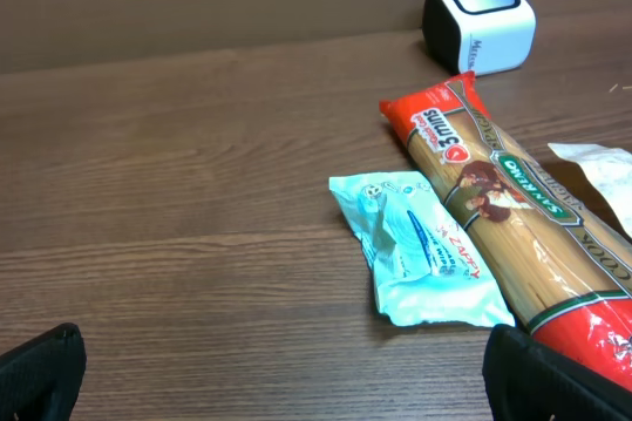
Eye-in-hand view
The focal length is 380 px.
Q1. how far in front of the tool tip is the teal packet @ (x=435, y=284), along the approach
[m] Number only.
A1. 0.120

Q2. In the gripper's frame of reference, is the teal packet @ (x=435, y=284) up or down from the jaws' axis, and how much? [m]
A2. down 0.071

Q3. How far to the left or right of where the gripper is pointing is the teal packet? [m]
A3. right 0.098

